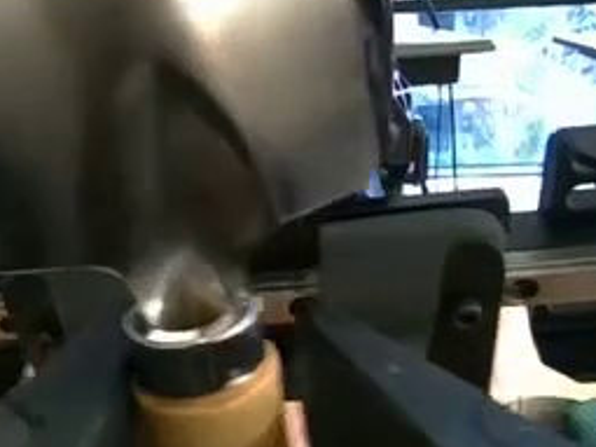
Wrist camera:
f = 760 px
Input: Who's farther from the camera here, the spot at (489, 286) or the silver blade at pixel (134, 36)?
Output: the spot at (489, 286)
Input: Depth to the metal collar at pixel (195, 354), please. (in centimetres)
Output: 8.4 cm
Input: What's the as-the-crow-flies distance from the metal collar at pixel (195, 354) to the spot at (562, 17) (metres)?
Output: 3.734 m
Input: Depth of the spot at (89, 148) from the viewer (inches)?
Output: 3.2 in
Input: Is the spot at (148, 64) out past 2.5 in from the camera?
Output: yes
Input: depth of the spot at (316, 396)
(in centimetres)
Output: 9.7 cm
